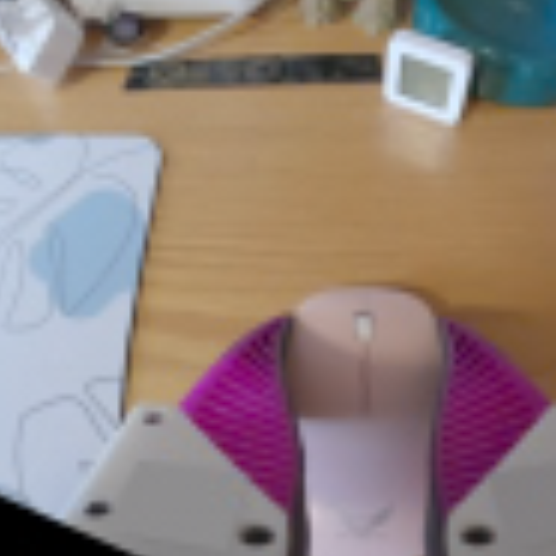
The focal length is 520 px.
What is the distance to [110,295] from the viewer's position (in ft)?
0.768

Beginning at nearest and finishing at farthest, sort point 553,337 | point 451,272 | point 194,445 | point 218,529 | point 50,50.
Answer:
point 218,529 < point 194,445 < point 553,337 < point 451,272 < point 50,50

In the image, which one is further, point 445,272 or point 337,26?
point 337,26

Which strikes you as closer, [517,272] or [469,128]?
[517,272]

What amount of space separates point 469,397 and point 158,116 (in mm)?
235

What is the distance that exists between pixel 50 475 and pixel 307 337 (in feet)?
0.443

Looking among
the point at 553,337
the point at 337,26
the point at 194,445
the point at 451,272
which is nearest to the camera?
the point at 194,445

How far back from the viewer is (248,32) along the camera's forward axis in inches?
12.29

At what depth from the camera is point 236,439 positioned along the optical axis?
107mm

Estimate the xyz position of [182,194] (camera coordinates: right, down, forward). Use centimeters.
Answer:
(-4.9, -4.0, 25.9)

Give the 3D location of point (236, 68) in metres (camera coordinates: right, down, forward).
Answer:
(-0.027, -0.124, 0.298)

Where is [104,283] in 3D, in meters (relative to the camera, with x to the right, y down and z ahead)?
(-0.081, 0.007, 0.238)

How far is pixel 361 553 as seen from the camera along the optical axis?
0.175 m

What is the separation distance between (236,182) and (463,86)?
0.411 ft

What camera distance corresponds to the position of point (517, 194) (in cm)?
23.9

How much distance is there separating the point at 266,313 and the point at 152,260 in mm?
61

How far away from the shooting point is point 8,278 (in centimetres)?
24.3

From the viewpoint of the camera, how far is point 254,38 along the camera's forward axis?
310mm

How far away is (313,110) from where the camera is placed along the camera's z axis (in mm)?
277

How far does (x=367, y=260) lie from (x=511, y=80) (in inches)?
5.04

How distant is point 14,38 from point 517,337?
0.328 m

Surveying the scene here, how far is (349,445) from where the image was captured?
0.507 feet

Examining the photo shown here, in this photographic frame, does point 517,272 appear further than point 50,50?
No
